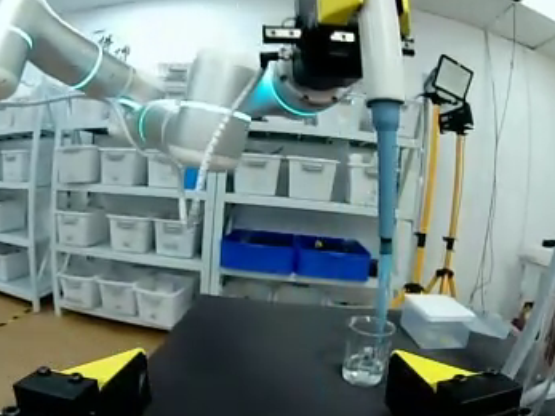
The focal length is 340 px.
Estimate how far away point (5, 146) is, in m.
2.386
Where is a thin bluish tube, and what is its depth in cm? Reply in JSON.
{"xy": [383, 109], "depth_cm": 17.6}
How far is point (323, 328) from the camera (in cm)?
61.0
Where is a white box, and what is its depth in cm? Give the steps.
Pixel: (312, 175)
Edge pixels: (290, 176), (333, 180)
Apparent size = √((333 - 290)² + (180 - 176)²) = 43 px
True size ≈ 24.0 cm
Depth = focal length × true size / apparent size = 340 × 24.0 / 43 = 189.8 cm
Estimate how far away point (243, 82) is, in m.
0.416
